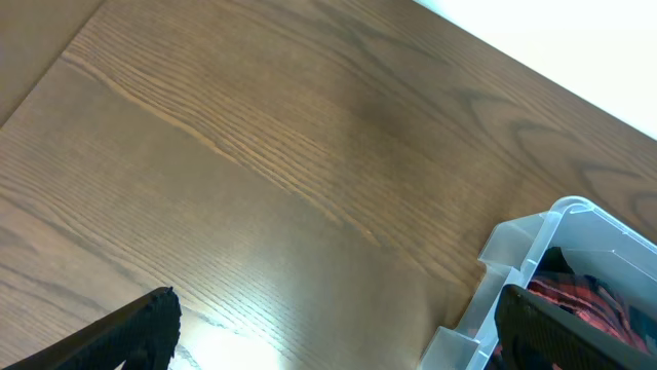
Taking depth into account, the spot at pixel [458, 267] and the spot at pixel [391, 296] are 10.1 cm apart.
Looking through the camera, the spot at pixel [590, 345] is about 6.2 cm away.
Taking depth into account, the spot at pixel [590, 345] and the spot at pixel [264, 243] are 40.5 cm apart.
